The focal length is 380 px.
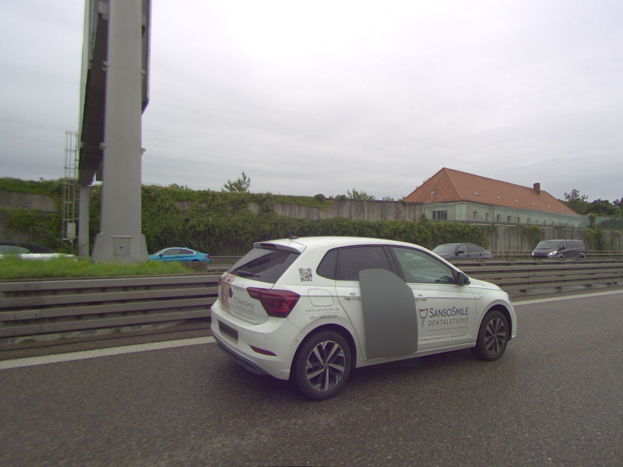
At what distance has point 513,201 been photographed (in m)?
60.3

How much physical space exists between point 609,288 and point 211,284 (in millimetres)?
13206

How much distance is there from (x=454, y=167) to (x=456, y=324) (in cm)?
5604

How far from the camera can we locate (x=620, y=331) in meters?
6.37

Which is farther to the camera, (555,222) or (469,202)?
(555,222)

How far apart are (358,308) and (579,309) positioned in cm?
707

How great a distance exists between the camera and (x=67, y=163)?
93.5 ft

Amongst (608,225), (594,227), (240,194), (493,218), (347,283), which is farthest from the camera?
(608,225)

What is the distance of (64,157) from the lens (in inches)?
1144

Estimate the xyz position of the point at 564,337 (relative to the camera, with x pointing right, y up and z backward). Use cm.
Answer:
(380, -151, -592)

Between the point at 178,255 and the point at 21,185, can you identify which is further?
the point at 21,185

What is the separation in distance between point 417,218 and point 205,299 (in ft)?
136

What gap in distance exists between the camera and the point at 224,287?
304 cm

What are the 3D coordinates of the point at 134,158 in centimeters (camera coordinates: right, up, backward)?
(-348, 141, -739)

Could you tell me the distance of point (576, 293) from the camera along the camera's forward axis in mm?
10426

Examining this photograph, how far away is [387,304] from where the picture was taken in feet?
12.9

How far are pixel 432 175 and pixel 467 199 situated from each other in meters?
7.56

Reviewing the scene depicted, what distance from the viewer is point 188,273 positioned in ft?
9.26

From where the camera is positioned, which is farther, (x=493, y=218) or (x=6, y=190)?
(x=493, y=218)

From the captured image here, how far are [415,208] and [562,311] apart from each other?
119ft

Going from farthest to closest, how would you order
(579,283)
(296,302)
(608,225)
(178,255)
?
(608,225)
(579,283)
(296,302)
(178,255)

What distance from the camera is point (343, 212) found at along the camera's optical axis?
132 feet

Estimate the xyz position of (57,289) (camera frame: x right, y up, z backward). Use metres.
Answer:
(-1.69, -0.36, -2.48)
